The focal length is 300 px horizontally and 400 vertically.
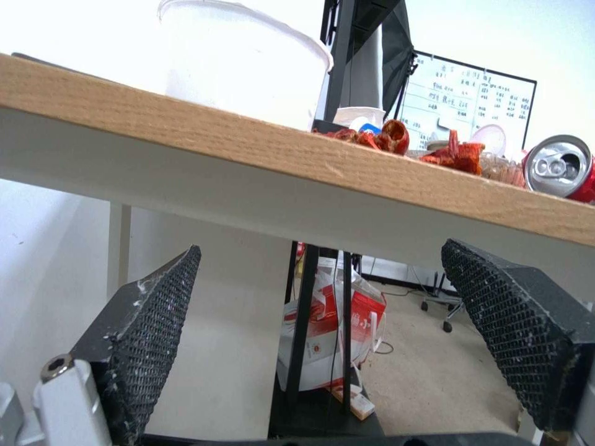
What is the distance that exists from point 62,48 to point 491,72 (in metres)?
2.985

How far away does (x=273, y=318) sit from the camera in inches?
36.96

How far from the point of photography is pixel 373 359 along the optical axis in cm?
164.8

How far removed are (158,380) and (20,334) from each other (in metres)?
1.105

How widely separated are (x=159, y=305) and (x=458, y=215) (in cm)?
18.0

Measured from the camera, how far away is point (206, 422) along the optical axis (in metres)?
0.962

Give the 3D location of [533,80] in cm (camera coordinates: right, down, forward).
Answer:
(209.8, -97.9, 262.0)

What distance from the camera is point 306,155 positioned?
0.582 ft

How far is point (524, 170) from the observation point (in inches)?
12.18

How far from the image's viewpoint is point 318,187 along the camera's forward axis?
0.656 feet

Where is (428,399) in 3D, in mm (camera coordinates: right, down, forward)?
(638, 624, 1439)

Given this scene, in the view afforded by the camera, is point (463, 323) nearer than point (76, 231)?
No

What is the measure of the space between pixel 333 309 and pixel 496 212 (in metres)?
1.017

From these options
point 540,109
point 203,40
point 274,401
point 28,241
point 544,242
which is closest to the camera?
point 544,242

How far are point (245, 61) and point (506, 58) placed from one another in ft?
10.381

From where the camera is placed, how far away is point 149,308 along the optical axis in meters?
0.089

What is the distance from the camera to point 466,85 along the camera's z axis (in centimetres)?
254.9

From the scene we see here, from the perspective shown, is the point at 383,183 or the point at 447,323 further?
the point at 447,323

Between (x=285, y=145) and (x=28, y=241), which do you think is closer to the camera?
(x=285, y=145)

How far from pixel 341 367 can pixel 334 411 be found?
120 mm

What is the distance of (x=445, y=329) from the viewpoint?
2.221m

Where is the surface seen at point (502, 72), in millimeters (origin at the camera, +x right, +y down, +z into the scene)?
(1790, -1009, 2573)

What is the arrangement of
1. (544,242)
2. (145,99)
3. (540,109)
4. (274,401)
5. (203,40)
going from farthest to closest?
(540,109)
(274,401)
(203,40)
(544,242)
(145,99)
